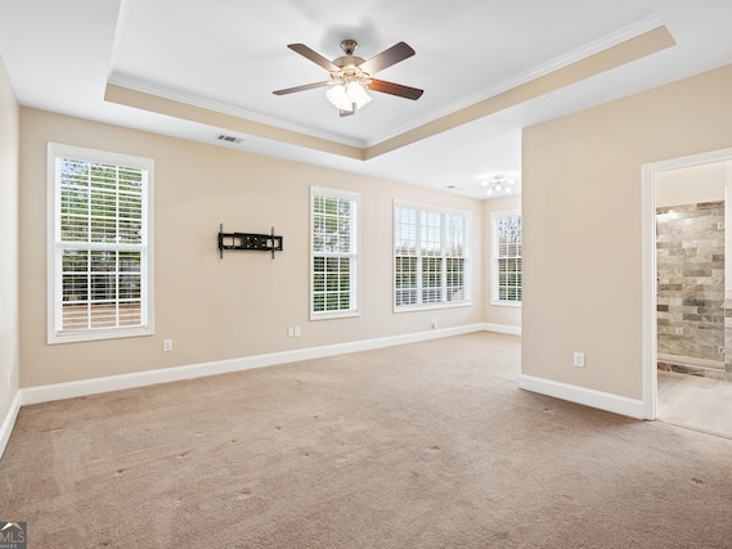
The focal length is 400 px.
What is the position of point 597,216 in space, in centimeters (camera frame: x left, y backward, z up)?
(-210, -367, 53)

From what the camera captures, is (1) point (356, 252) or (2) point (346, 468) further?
(1) point (356, 252)

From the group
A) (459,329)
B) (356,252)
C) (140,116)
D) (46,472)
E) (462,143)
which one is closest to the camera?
(46,472)

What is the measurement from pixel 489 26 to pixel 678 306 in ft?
14.6

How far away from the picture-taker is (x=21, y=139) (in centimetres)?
357

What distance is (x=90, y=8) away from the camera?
231 cm

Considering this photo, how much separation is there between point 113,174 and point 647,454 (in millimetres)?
5240

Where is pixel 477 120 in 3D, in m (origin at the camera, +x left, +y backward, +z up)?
(-1.12, -4.02, 1.55)

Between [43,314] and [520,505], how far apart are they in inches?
167

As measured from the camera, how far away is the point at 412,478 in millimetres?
2388

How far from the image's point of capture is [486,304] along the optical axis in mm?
8268

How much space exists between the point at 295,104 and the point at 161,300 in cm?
256

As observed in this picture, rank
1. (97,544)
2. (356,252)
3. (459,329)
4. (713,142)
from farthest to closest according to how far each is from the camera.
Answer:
(459,329) > (356,252) > (713,142) > (97,544)

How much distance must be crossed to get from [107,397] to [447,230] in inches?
237

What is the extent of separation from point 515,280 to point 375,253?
3288 mm

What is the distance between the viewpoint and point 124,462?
256 cm

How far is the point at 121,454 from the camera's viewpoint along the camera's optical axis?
2.66 metres

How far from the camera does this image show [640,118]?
3.40 meters

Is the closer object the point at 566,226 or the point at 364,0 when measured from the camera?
the point at 364,0

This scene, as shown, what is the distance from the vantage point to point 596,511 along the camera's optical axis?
2.10 metres

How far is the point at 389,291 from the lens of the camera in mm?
6578

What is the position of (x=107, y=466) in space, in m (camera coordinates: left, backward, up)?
(1.65, -2.50, -1.23)

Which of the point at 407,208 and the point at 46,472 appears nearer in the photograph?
the point at 46,472
